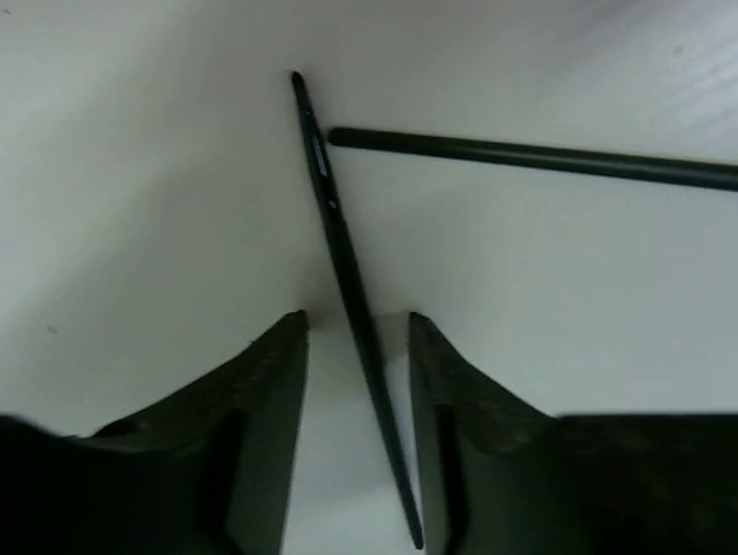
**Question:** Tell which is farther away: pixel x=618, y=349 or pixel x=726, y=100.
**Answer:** My answer is pixel x=618, y=349.

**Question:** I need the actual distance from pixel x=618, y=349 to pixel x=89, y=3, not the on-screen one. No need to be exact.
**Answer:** Approximately 15cm.

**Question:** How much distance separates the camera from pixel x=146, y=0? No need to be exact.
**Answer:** About 12cm from the camera.

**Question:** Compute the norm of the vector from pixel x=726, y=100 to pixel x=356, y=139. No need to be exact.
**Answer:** ~8cm

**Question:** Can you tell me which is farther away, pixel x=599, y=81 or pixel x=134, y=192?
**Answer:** Looks like pixel x=134, y=192.

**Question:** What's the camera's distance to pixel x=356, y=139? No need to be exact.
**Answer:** Around 13cm.

